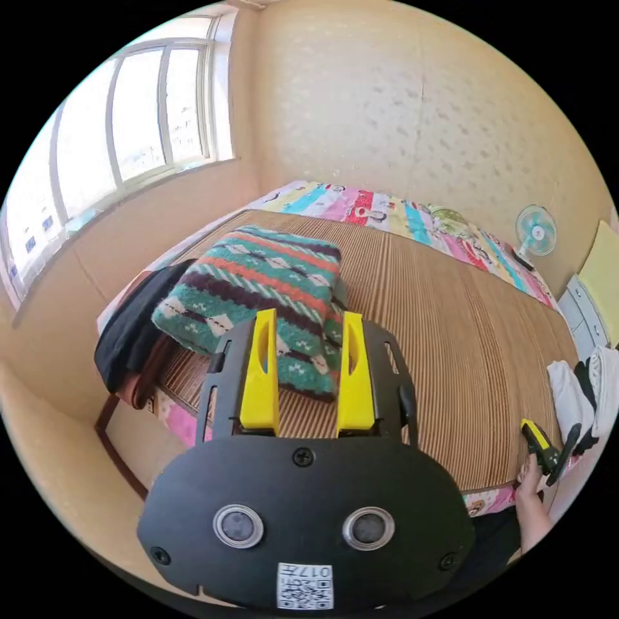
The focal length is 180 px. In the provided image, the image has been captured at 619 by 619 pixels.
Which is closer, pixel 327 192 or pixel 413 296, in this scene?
pixel 413 296

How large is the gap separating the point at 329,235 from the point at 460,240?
0.986 metres

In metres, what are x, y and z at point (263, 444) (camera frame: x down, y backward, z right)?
(0.041, -0.048, -0.016)

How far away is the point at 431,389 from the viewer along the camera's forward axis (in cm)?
33.4

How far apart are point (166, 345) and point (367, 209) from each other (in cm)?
129.9

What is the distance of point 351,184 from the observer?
57.47 inches

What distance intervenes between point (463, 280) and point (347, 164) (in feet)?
4.860

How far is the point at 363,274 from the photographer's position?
0.597 m

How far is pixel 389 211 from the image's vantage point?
1.096 m

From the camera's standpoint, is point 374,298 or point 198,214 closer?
point 374,298

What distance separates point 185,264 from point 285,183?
5.953 ft

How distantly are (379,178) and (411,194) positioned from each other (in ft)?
1.095

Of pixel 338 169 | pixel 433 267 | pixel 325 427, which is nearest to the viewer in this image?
pixel 325 427

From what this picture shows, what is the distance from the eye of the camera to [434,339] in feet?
1.402

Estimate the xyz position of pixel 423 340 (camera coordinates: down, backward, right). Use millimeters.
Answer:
(64, -424, 292)

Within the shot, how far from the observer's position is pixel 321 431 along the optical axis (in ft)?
0.963

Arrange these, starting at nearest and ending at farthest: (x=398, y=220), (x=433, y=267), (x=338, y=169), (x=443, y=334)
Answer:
(x=443, y=334) < (x=433, y=267) < (x=398, y=220) < (x=338, y=169)

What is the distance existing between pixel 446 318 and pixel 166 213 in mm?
1723

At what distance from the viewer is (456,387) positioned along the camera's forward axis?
334mm

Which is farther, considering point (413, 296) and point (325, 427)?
point (413, 296)

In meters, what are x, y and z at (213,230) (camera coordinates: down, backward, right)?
(-0.456, -0.822, -0.529)

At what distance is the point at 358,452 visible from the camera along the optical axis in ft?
0.153

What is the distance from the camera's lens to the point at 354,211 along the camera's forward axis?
3.337 feet
